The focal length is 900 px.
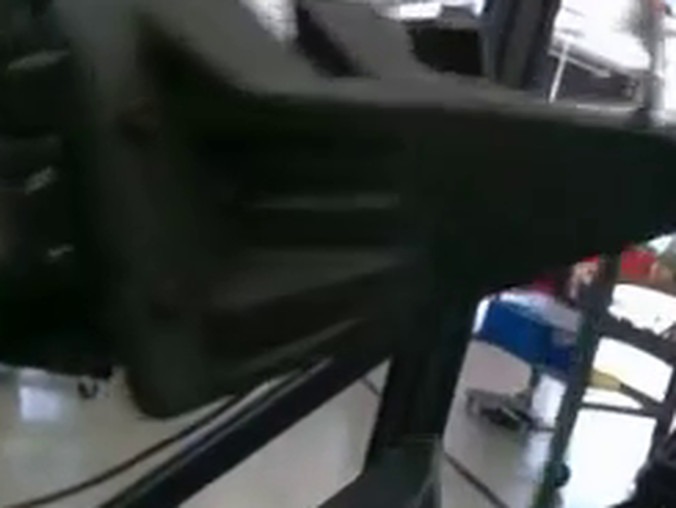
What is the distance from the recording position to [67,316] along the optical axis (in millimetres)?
138

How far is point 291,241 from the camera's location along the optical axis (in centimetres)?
13.0

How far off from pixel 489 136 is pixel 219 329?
0.155 feet

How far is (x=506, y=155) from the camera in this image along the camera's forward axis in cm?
11.9

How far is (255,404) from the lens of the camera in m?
0.523

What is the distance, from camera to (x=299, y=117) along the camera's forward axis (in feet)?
0.410

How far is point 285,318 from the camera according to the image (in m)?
0.130

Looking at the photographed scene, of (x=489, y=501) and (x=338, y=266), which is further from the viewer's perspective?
(x=489, y=501)

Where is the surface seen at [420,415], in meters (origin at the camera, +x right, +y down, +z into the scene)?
(0.051, 0.099, 0.540)

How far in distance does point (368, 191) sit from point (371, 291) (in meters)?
0.014

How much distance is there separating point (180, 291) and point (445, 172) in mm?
41

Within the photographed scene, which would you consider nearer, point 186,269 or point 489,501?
point 186,269

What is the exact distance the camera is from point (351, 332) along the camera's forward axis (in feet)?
0.422

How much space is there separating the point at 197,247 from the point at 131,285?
0.034 feet

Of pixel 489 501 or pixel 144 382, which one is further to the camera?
pixel 489 501

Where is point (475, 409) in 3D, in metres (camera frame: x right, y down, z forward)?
(0.707, 0.796, 4.479)

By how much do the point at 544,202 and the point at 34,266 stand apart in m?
0.072

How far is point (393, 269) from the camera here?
0.125m

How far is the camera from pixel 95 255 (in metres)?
0.131

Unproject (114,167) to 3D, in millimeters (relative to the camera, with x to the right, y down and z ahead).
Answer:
(-29, -11, 128)

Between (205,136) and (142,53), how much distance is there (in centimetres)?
1.4
